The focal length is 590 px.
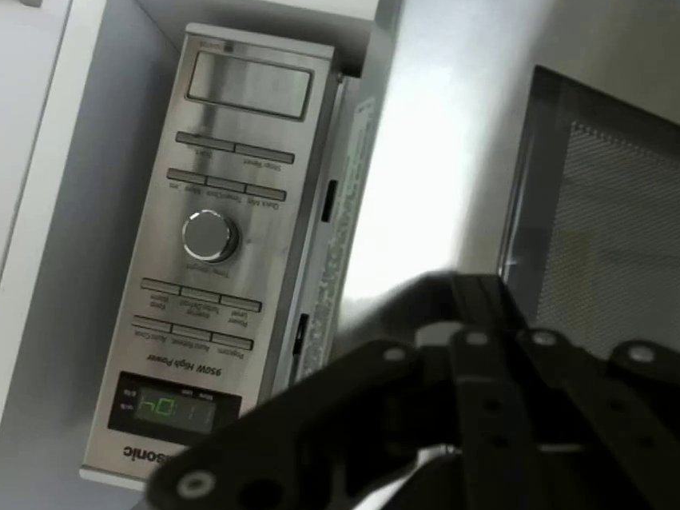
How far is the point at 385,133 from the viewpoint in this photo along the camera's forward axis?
172 mm

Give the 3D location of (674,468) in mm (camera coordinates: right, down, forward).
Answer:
(46, 29, 79)

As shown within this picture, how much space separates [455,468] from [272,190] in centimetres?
26.3

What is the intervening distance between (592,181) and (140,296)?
9.59 inches

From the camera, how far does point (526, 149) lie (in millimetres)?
191

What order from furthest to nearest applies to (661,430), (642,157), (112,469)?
(112,469) → (642,157) → (661,430)

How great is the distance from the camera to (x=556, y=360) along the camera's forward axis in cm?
11.7

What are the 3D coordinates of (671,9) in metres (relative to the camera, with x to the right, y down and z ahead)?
(0.114, -0.085, 0.196)

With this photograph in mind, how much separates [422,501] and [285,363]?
28.0 cm

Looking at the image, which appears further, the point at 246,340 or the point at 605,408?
the point at 246,340

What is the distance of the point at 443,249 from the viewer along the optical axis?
0.175m

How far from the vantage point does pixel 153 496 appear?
0.270 ft

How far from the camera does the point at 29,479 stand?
0.359 metres

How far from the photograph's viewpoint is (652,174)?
0.208 meters

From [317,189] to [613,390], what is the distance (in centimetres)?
26.7

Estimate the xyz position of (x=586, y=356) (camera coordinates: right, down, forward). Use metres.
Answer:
(0.051, 0.021, 0.119)

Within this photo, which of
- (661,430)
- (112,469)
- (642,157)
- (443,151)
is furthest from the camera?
(112,469)

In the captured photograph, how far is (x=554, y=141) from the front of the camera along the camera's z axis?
196 millimetres

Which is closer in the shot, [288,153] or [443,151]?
[443,151]

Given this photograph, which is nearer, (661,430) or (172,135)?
(661,430)

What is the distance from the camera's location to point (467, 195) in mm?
178

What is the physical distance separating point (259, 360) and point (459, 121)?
0.198m

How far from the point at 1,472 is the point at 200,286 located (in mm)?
147
